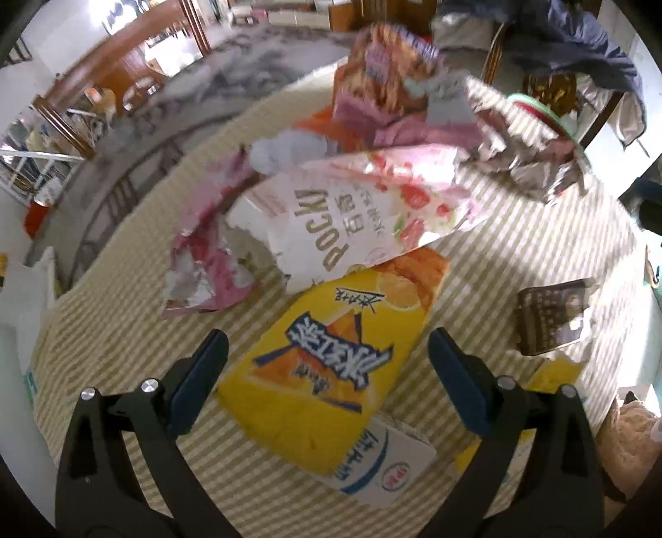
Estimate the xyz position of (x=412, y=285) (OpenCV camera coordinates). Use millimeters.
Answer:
(42, 13, 125)

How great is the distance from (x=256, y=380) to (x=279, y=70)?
385mm

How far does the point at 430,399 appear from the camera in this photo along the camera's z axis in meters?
0.146

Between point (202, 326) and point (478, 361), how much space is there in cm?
18.4

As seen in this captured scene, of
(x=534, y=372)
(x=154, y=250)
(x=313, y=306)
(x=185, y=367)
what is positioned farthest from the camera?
(x=154, y=250)

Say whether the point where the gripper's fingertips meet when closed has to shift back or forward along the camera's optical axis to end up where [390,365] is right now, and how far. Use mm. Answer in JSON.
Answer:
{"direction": "back", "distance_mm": 32}

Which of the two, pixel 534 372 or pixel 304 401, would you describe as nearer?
pixel 304 401

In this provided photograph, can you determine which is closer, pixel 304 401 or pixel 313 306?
pixel 304 401

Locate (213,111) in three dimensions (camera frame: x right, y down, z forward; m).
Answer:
(-0.155, -0.197, 0.273)

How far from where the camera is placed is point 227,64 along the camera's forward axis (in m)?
0.330

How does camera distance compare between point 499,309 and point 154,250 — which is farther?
point 154,250

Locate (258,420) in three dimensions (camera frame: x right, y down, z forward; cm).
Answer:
(-2.7, 6.2, 8.1)

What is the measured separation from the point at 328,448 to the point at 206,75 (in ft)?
1.693

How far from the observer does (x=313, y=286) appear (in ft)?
0.383

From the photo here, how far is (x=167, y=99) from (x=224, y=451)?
1.681 ft

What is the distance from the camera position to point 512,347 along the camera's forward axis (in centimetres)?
14.9

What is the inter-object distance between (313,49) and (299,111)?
0.195m

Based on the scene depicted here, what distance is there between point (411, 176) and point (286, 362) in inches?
4.86

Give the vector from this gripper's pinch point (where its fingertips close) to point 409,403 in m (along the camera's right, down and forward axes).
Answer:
(0.054, 0.062, 0.016)

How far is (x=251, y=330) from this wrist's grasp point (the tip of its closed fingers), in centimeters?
7.3

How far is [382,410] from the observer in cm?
14.7

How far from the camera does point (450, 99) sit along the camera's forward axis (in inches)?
4.58

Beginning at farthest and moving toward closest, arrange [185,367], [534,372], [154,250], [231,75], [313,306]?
1. [231,75]
2. [154,250]
3. [534,372]
4. [313,306]
5. [185,367]

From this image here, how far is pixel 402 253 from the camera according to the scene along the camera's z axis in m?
0.131

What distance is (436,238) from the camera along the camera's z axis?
0.458 ft

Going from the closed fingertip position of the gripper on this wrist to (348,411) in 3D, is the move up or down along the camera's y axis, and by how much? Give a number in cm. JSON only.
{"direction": "down", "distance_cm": 2.3}

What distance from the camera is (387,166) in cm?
13.8
